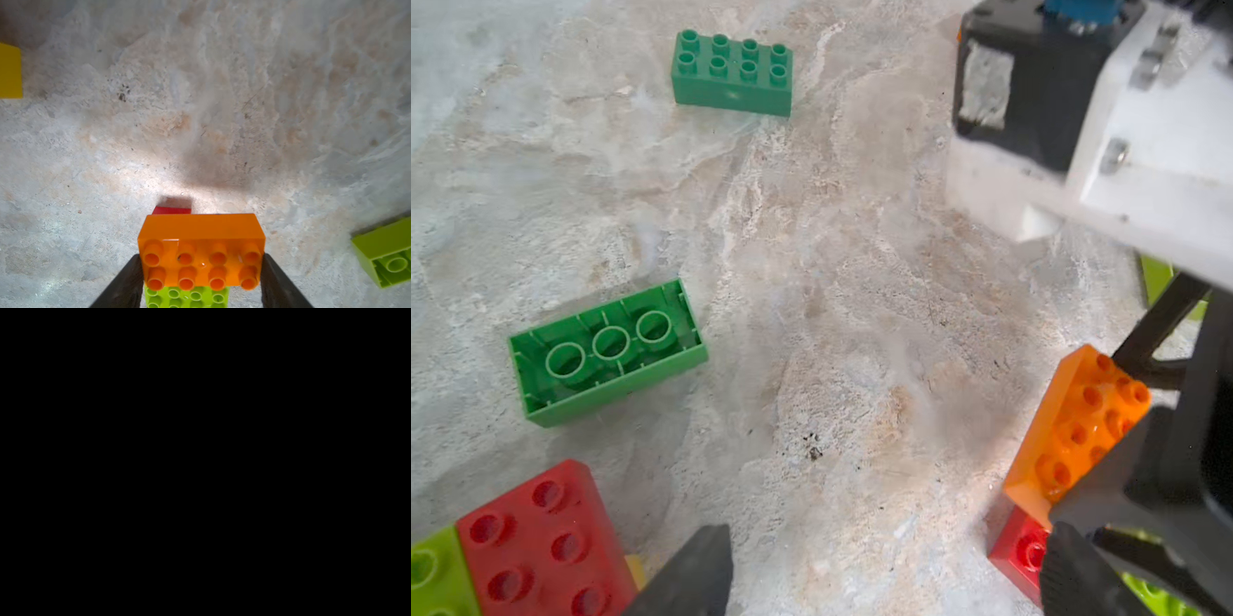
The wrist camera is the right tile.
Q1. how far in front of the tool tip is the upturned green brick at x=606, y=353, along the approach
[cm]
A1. 9.1 centimetres

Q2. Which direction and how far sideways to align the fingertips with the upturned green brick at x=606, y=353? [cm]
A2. left: 11.1 centimetres

